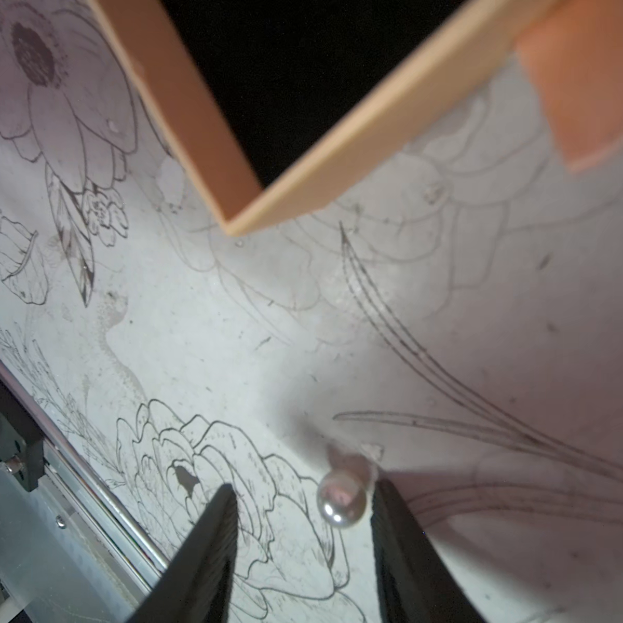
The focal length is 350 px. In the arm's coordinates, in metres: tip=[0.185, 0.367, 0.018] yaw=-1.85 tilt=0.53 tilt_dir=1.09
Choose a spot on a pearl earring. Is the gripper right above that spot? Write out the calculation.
Pearl earring: at (343, 499)
Where the gripper would land: (319, 484)
Gap right in the picture: about 0.007 m
Gap up in the picture: about 0.000 m
Picture right, in the arm's axes = (cos(yaw), sin(yaw)) = (cos(-1.85), sin(-1.85)) = (-0.276, -0.961)
Picture up, in the arm's axes = (-sin(yaw), cos(yaw)) = (0.961, -0.276)
Move = gap right * picture right + gap up * picture up = 0.007 * (-0.276, -0.961) + 0.000 * (0.961, -0.276) = (-0.002, -0.007) m
Target = tip + move = (0.185, 0.367) + (-0.002, -0.007) = (0.183, 0.360) m
Distance to move = sqrt((-0.002)^2 + (-0.007)^2) = 0.007 m
Lined up (within 0.02 m)? 0.007 < 0.02, so yes
